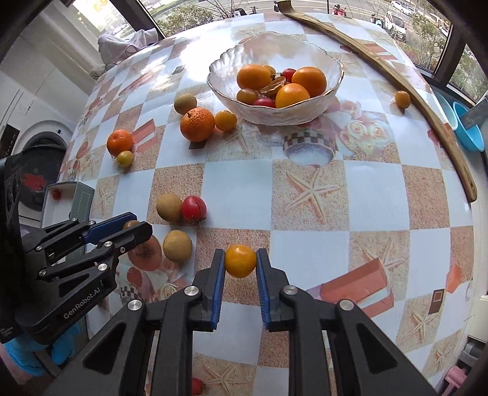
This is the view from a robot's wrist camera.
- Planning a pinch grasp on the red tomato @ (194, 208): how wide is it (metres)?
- 0.022 m
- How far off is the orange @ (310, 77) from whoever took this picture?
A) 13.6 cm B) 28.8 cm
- A
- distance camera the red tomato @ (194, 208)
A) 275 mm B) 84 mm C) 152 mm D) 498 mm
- C
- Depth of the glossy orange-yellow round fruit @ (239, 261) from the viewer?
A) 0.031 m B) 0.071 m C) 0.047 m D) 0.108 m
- D
